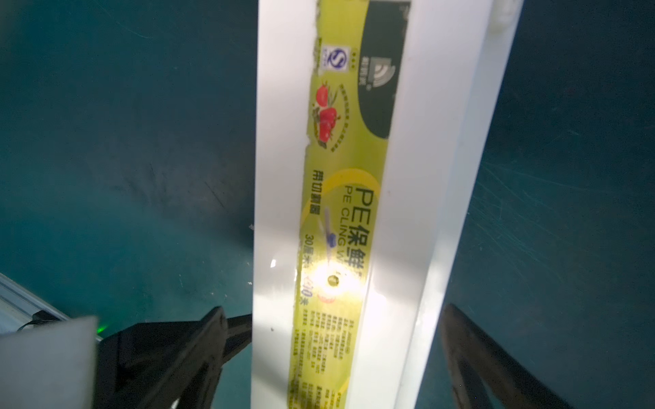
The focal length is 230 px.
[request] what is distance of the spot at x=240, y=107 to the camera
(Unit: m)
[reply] 0.199 metres
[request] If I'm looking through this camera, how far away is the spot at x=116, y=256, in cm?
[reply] 28.5 centimetres
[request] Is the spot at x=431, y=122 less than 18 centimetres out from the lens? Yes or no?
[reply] Yes
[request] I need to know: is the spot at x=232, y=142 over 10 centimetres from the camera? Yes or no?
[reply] Yes
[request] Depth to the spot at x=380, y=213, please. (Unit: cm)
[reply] 8.7 centimetres
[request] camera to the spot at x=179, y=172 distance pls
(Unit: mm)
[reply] 231 millimetres
